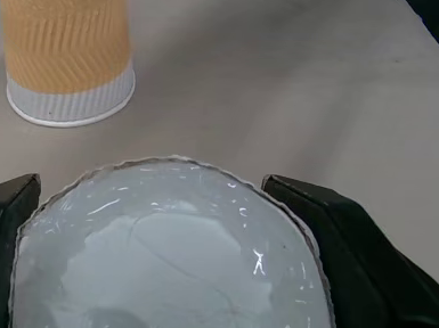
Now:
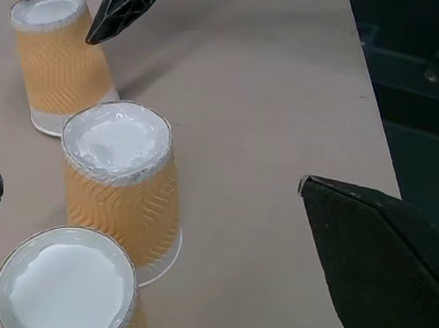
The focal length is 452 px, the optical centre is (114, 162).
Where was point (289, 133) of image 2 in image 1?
[366, 136]
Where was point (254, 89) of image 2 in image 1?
[295, 75]
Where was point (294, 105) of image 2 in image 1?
[358, 94]
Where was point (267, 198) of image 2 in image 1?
hidden
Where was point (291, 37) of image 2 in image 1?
[318, 6]
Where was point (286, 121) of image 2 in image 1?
[356, 118]
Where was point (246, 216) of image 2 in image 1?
hidden
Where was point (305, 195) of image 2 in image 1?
on the gripper
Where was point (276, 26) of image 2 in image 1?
out of view
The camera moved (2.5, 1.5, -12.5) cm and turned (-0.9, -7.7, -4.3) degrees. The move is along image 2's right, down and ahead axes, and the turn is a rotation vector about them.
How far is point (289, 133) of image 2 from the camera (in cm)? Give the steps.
Same point in image 1: (366, 136)
Lens distortion: small
Corrected for the turn = (366, 136) rotated by (0.9, 7.7, 4.3) degrees = (455, 149)
Parallax in x = 455 − 289 = 166 px
Pixels from centre = 455 − 114 = 341 px
Depth = (focal length × move right − pixels from centre × move ahead) ÷ parallax = (452 × 2.5 − 341 × (-12.5)) ÷ 166 = (1130 − (-4262.5)) ÷ 166 = 5392.5 ÷ 166 = 32.5 cm
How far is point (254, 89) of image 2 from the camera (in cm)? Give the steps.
Same point in image 1: (295, 75)
Lens distortion: small
Corrected for the turn = (295, 75) rotated by (0.9, 7.7, 4.3) degrees = (378, 79)
Parallax in x = 378 − 254 = 124 px
Pixels from centre = 378 − 114 = 264 px
Depth = (focal length × move right − pixels from centre × move ahead) ÷ parallax = (452 × 2.5 − 264 × (-12.5)) ÷ 124 = (1130 − (-3300)) ÷ 124 = 4430 ÷ 124 = 35.7 cm
